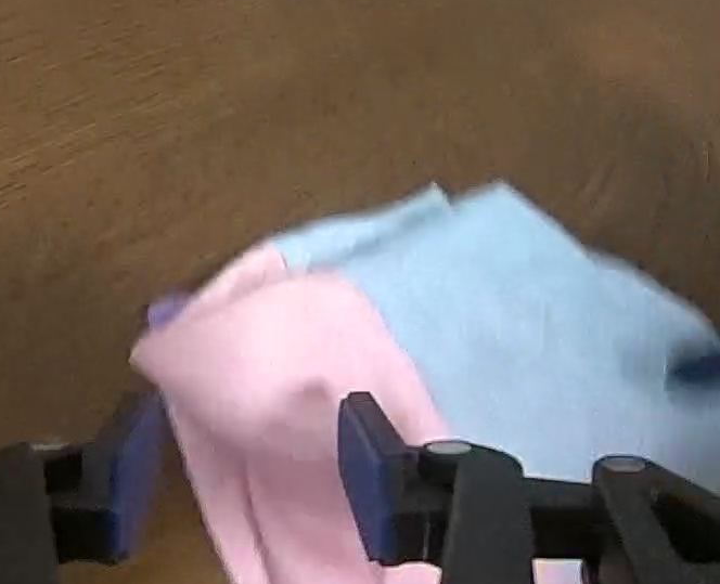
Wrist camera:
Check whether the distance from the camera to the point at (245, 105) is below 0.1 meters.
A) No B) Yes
A
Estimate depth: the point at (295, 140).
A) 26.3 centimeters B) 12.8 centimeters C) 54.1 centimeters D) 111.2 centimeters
A
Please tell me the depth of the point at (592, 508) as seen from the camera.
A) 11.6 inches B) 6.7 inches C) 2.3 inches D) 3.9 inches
D
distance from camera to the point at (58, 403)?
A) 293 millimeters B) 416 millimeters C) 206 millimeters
C
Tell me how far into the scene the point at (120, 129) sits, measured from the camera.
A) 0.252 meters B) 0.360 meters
A
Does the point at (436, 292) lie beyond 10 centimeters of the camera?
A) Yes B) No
A
